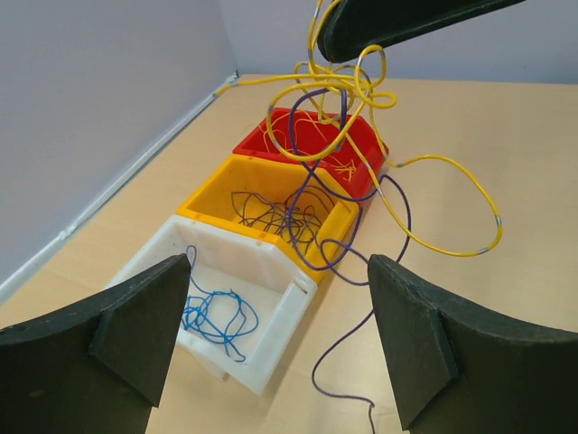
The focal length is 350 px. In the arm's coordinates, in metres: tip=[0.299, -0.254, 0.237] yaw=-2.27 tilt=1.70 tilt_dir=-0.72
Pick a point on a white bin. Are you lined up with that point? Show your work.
White bin: pixel (244, 264)
Going straight down, the gripper lands at: (338, 426)
Gap right in the image ≈ -0.084 m
Gap up in the image ≈ 0.154 m
Image right, in the arm's axes = (cos(yaw), sin(yaw)) = (cos(-2.27), sin(-2.27)) = (-0.644, -0.765)
Image up, in the arm's axes = (-sin(yaw), cos(yaw)) = (0.765, -0.644)
Move = gap right · image right + gap up · image up = -0.084 · (-0.644, -0.765) + 0.154 · (0.765, -0.644) = (0.172, -0.035) m
Goal = tip + move = (0.299, -0.254) + (0.172, -0.035) = (0.471, -0.289) m
Length of the move = √(0.172² + (-0.035)²) = 0.176 m
Lined up (within 0.02 m)? 0.176 ≥ 0.02, so no
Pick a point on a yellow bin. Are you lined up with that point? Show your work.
Yellow bin: pixel (226, 203)
Going straight down, the gripper lands at: (338, 426)
Gap right in the image ≈ -0.121 m
Gap up in the image ≈ 0.265 m
Image right, in the arm's axes = (cos(yaw), sin(yaw)) = (cos(-2.27), sin(-2.27)) = (-0.644, -0.765)
Image up, in the arm's axes = (-sin(yaw), cos(yaw)) = (0.765, -0.644)
Move = gap right · image right + gap up · image up = -0.121 · (-0.644, -0.765) + 0.265 · (0.765, -0.644) = (0.281, -0.078) m
Goal = tip + move = (0.299, -0.254) + (0.281, -0.078) = (0.580, -0.332) m
Length of the move = √(0.281² + (-0.078)²) = 0.292 m
Lined up (within 0.02 m)? 0.292 ≥ 0.02, so no
